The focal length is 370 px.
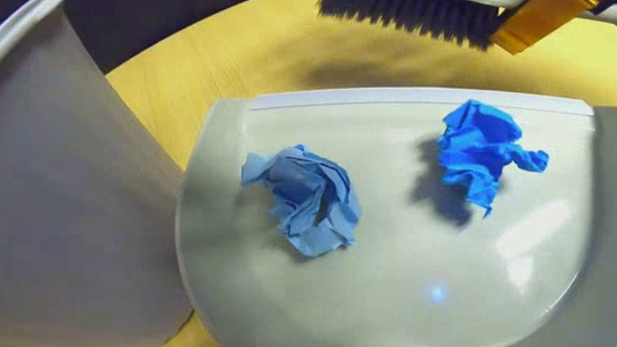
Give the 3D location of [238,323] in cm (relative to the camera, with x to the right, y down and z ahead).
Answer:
(-3.0, 6.2, 12.8)

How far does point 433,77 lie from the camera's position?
0.357 m

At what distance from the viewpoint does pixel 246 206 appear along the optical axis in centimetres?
17.0

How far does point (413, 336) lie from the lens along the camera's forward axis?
128 mm

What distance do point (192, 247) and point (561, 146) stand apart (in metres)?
0.175

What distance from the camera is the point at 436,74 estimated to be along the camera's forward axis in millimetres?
359

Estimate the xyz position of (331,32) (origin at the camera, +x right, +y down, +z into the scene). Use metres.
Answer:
(0.015, -0.204, 0.436)

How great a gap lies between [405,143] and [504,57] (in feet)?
1.006

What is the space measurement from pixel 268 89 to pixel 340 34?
0.127 meters

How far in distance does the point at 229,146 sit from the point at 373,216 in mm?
79

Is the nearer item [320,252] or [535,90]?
[320,252]

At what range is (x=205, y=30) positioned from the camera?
1.665 feet

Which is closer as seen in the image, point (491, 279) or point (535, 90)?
point (491, 279)

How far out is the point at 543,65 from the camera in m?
0.354

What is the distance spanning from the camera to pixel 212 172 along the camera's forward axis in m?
0.163

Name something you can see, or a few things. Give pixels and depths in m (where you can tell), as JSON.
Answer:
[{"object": "dustpan", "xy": [421, 289], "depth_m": 0.138}, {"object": "pale blue wad", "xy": [305, 198]}, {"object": "small broom", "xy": [432, 5]}, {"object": "deep blue wad", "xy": [483, 154]}]

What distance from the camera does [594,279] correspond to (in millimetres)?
110

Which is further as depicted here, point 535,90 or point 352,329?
point 535,90
